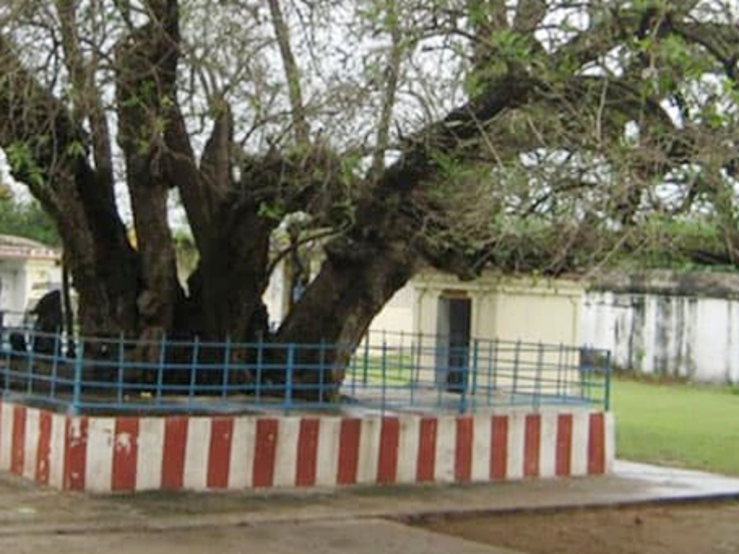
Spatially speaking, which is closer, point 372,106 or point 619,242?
point 619,242

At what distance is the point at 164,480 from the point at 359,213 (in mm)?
3059

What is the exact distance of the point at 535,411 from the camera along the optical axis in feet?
45.7

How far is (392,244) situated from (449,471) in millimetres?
2345

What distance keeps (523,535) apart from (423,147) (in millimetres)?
3342

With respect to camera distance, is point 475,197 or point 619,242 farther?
point 475,197

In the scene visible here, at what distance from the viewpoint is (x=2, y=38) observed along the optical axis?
10699mm

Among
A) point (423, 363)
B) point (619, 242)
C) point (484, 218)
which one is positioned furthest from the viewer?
point (423, 363)

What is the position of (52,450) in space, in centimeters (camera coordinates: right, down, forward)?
(-266, 146, 1092)

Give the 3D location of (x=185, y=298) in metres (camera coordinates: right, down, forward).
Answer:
(-1.97, 0.23, 13.90)

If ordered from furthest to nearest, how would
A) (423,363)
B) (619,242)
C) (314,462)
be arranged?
(423,363)
(314,462)
(619,242)

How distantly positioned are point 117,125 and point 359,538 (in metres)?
4.48

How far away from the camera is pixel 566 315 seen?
2246 centimetres

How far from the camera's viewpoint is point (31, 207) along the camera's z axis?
68.2 ft

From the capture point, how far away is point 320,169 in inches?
442

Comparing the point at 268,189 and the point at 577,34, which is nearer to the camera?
the point at 577,34

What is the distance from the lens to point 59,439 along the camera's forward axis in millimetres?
10841

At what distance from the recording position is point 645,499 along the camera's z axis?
41.9 ft

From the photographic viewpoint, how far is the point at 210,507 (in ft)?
34.9

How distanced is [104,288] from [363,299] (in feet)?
8.65

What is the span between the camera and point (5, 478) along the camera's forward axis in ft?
37.1

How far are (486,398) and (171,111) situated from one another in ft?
17.6

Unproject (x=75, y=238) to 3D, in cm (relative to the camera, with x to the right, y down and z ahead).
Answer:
(-291, -39, 1286)
